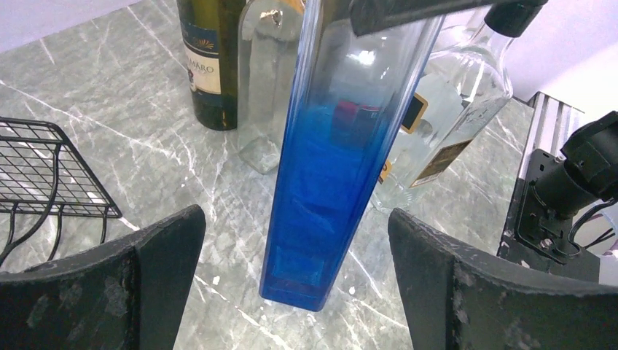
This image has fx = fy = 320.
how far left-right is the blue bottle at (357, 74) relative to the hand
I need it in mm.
right: 28 mm
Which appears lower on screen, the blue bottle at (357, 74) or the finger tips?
the finger tips
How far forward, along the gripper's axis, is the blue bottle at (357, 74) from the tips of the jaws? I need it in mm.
48 mm
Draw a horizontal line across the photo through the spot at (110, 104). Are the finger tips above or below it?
below
